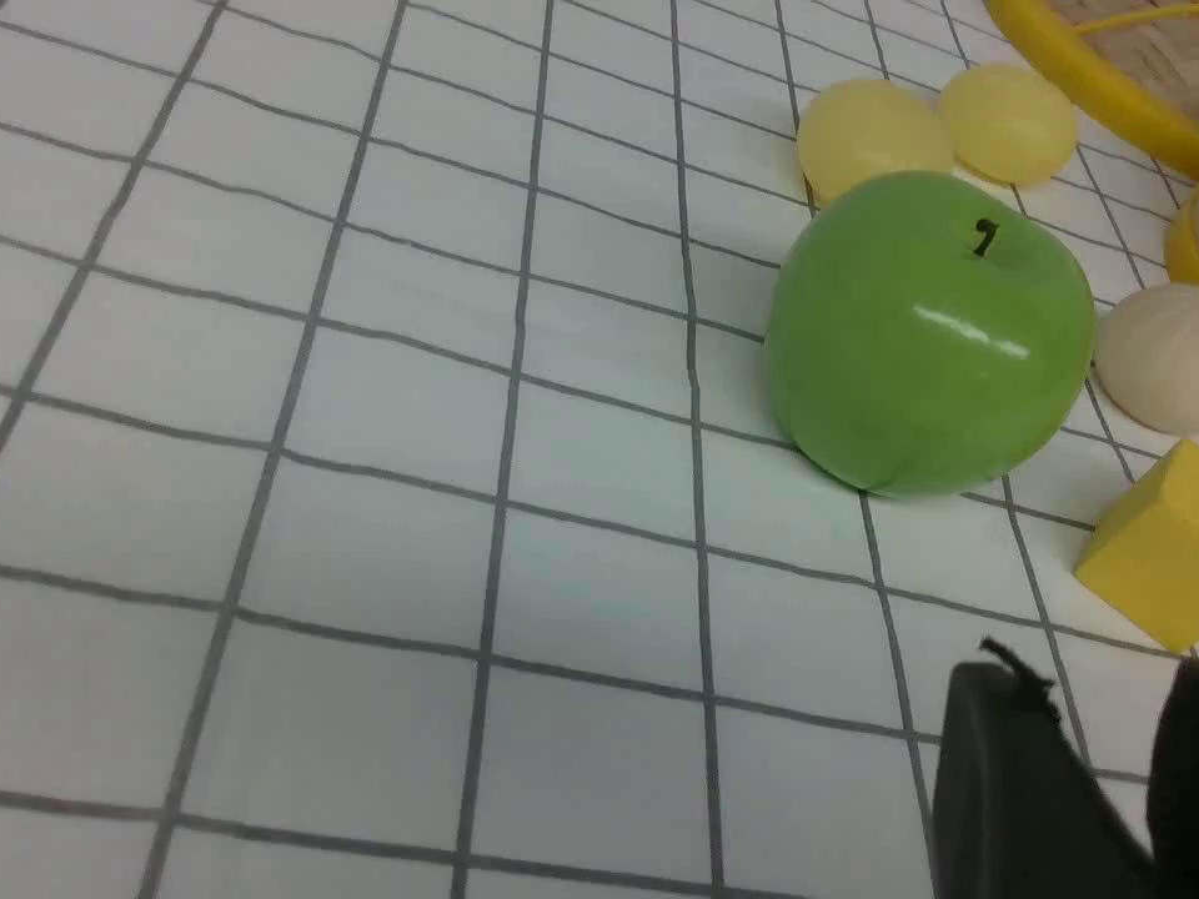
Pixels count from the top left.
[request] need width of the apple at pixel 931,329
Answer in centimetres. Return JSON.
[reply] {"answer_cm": 8}
